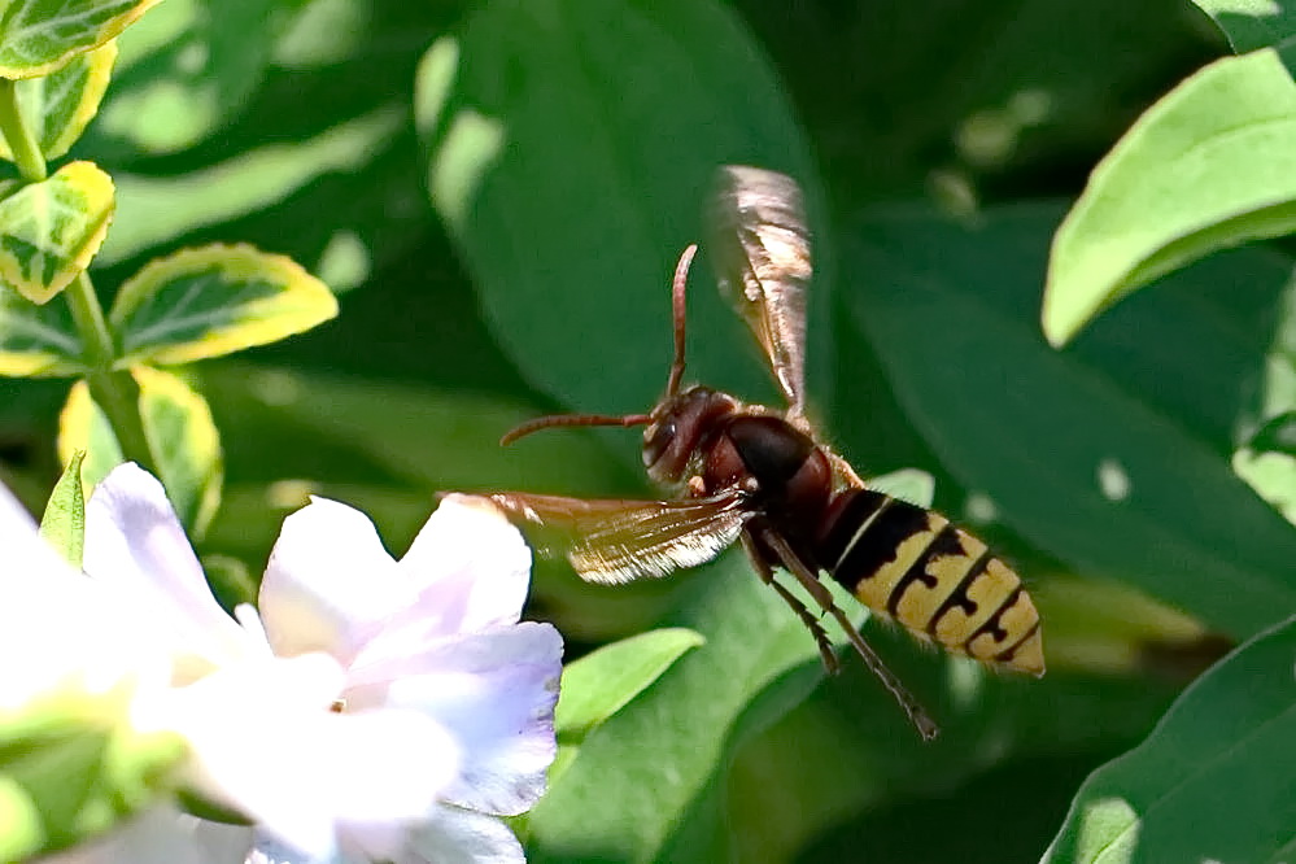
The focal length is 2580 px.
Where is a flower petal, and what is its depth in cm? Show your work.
Pixel: (306, 753)
Opposite edges: (151, 711), (441, 789)
Apparent span = sqrt((441 - 151)^2 + (789 - 711)^2) = 300 px
True span ≈ 1.4 cm
Depth = focal length * true span / apparent span = 2580 * 1.4 / 300 = 12.0 cm
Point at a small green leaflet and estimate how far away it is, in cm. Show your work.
Pixel: (216, 305)
Opposite edges: (112, 321), (327, 287)
Apparent span = sqrt((327 - 112)^2 + (321 - 287)^2) = 218 px
True span ≈ 1.4 cm
Depth = focal length * true span / apparent span = 2580 * 1.4 / 218 = 16.6 cm
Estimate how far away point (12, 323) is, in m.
0.170
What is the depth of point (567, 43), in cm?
20.0
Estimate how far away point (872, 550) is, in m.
0.172
